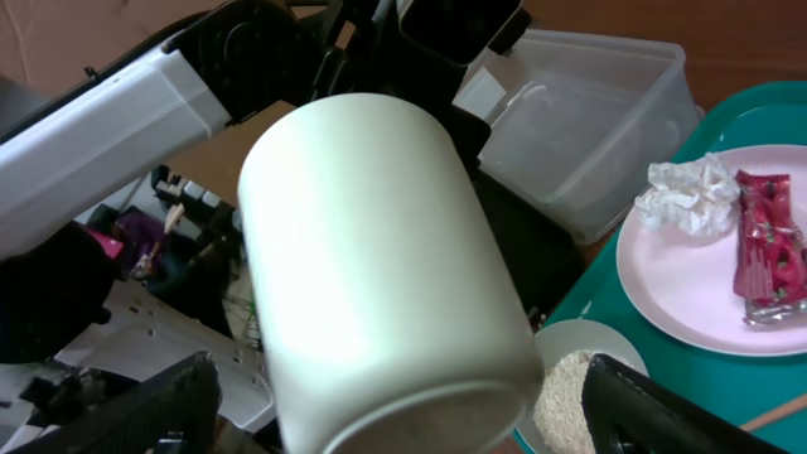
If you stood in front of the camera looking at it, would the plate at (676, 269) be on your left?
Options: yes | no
yes
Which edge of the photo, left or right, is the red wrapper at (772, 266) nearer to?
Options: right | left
right
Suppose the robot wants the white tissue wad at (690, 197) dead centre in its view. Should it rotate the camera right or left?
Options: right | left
right
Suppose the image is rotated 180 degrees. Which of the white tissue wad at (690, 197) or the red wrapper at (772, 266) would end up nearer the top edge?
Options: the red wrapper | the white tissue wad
the red wrapper
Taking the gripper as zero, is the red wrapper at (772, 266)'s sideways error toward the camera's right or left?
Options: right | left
right
